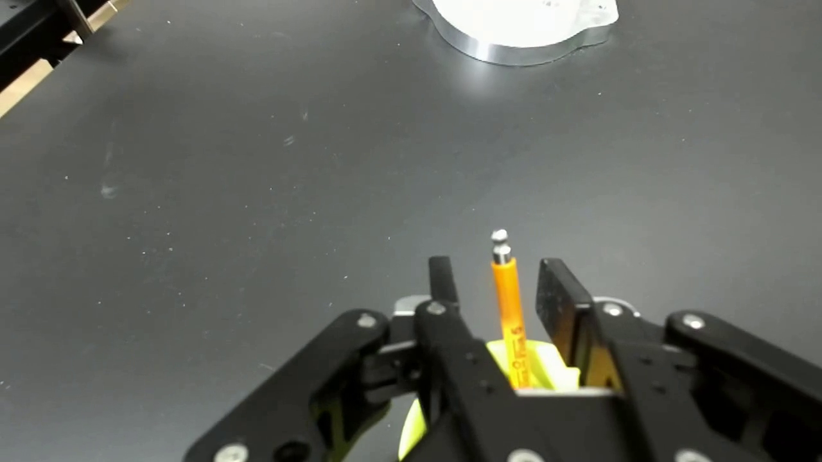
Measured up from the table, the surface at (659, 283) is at 0.0in.
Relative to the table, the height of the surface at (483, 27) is 0.7in.
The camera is 10.4in above the table.
